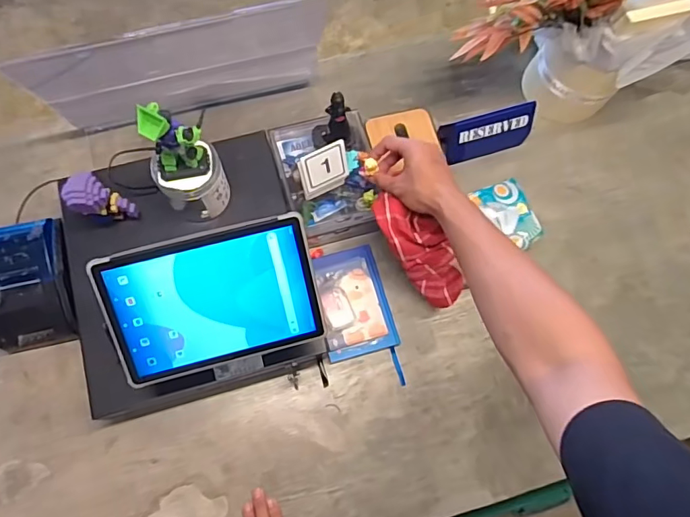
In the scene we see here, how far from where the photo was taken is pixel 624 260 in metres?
0.867

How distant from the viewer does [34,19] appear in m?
1.812

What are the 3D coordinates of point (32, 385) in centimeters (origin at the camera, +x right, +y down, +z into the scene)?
(-47.9, 19.5, 72.7)

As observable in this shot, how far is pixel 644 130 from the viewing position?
0.935m

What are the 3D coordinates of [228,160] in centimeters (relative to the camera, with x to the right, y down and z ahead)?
(-18.0, -15.1, 74.6)

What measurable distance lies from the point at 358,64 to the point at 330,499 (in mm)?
769

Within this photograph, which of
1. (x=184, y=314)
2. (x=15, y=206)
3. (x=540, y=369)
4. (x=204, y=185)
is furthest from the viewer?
(x=15, y=206)

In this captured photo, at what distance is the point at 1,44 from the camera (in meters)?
1.745

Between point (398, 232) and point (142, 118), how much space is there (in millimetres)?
349

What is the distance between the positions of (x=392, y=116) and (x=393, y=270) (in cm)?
25.7

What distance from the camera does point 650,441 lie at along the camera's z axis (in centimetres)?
34.6

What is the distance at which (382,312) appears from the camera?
2.585 ft

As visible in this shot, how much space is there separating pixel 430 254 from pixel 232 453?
1.368ft

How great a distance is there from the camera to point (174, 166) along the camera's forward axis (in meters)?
0.633

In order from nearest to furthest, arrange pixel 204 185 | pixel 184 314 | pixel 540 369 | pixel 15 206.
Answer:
pixel 540 369 < pixel 184 314 < pixel 204 185 < pixel 15 206

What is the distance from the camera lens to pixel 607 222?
2.917 feet

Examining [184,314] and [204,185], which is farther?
[204,185]

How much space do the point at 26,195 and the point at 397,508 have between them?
0.792 metres

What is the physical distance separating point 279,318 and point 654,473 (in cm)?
39.0

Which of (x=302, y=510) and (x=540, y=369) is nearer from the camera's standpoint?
(x=540, y=369)

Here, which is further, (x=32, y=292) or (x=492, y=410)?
(x=492, y=410)

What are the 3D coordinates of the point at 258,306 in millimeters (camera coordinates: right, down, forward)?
(-104, 57, 580)

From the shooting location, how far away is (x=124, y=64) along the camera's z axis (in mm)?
809
